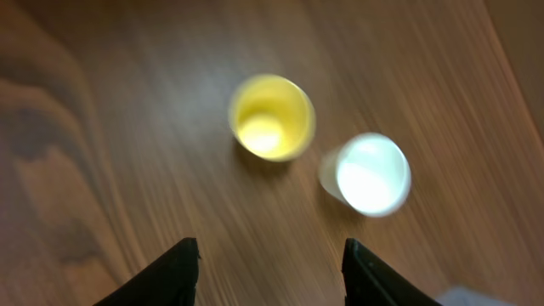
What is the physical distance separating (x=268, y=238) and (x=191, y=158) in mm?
132

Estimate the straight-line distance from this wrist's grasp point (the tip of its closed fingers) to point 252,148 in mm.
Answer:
245

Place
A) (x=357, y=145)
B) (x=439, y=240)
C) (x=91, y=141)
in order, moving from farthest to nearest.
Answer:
(x=439, y=240) > (x=91, y=141) > (x=357, y=145)

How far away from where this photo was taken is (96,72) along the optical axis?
31.0 centimetres

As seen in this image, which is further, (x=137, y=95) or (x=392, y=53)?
(x=392, y=53)

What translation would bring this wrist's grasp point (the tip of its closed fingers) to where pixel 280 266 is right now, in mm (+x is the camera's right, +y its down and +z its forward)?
(11, 104, 239)

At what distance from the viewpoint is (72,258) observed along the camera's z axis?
0.294 metres

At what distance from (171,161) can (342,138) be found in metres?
0.215

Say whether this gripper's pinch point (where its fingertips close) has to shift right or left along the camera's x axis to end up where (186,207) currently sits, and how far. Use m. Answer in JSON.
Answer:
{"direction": "left", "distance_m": 0.099}

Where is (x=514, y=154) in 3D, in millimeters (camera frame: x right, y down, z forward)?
(363, 1, 409)

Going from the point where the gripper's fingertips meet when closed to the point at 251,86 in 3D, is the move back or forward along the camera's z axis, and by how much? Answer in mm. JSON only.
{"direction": "forward", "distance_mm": 154}

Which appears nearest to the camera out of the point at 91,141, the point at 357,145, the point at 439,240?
the point at 357,145

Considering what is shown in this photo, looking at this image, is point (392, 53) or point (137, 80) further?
point (392, 53)

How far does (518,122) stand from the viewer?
0.413 m

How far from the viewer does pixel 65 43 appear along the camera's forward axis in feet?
1.003

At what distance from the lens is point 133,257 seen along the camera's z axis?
305mm

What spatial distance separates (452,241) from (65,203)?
48.8 cm

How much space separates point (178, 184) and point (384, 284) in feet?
0.947

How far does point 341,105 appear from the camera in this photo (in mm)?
361

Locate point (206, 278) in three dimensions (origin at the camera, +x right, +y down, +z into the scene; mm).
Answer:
(-76, 145, 318)

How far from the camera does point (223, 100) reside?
0.334 metres

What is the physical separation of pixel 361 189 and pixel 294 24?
0.227 m

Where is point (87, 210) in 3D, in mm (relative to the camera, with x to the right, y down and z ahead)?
(-203, 62, 300)

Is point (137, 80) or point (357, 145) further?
point (137, 80)

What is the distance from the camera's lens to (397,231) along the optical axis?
0.366m

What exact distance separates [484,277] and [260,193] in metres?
0.345

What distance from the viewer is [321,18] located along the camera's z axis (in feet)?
1.193
